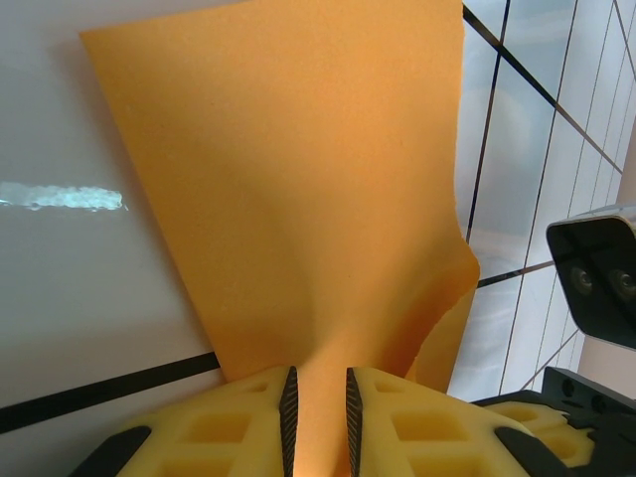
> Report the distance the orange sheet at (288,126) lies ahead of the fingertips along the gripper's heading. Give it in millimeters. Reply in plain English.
About 16 millimeters, forward only.
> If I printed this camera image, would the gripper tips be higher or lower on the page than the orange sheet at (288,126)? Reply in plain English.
The gripper tips are lower in the camera image.
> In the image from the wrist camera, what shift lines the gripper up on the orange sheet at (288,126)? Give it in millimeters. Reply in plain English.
Roughly 7 millimeters to the left and 57 millimeters up.
